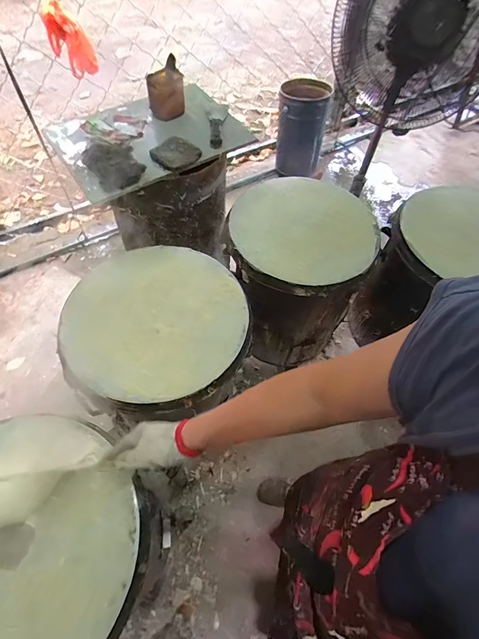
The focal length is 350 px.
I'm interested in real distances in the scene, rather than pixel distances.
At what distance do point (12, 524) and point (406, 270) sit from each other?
99.4 cm

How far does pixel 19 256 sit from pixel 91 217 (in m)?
0.44

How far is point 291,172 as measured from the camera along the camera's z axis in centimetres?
238.4

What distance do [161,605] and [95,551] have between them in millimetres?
841

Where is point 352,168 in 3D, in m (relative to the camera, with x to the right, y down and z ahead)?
(0.808, -1.086, 2.496)

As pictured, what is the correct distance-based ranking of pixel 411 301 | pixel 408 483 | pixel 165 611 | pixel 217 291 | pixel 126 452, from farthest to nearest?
pixel 165 611
pixel 411 301
pixel 217 291
pixel 126 452
pixel 408 483

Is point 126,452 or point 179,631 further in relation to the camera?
point 179,631

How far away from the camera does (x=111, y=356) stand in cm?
68.3

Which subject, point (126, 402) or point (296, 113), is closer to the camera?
point (126, 402)

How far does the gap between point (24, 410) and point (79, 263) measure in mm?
784

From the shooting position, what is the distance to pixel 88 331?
699mm

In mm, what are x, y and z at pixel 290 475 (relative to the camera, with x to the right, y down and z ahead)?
(193, 587, 1313)

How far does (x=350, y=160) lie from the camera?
2.53 m

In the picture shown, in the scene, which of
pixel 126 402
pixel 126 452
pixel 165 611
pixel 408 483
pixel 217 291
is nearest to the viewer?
pixel 408 483

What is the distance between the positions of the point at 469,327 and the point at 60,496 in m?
0.61

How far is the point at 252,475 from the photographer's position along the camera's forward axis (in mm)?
1333

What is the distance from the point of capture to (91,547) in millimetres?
535

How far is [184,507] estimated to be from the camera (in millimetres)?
1250

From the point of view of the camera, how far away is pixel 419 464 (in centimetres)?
27.8

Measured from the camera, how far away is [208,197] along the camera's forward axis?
1008 mm

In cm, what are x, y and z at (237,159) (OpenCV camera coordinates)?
(-1.2, -114.4, 249.8)

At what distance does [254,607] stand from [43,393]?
1200 millimetres
